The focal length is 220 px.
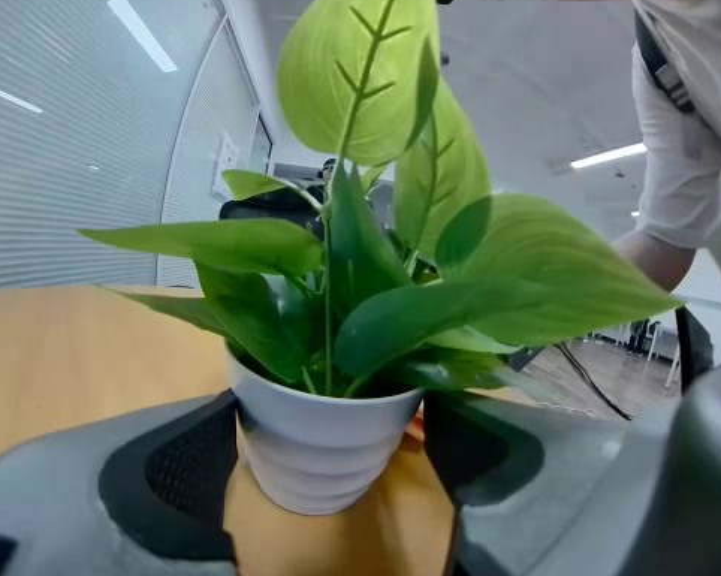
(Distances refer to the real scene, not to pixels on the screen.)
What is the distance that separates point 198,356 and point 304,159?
3489 millimetres

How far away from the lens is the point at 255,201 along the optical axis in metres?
0.94

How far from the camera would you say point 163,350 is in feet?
0.73

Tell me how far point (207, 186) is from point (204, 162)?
17.6 centimetres

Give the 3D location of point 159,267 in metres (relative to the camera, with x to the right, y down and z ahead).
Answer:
(-1.065, -0.110, 0.929)

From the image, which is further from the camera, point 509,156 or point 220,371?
point 509,156

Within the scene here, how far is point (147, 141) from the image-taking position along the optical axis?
64.5cm

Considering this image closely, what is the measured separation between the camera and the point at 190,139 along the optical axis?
964 mm

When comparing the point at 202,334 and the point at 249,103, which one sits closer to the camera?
the point at 202,334

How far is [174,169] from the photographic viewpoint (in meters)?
0.90

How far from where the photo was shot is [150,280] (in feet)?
2.88

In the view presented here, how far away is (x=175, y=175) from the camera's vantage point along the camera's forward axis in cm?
92.1

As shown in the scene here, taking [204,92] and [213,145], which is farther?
[213,145]

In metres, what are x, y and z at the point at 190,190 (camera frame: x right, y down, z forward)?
(-1.045, -0.614, 1.109)

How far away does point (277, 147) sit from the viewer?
293.3cm

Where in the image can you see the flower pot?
(310,463)

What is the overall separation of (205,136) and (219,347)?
1.60 meters

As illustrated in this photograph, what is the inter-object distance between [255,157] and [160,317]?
2728 mm
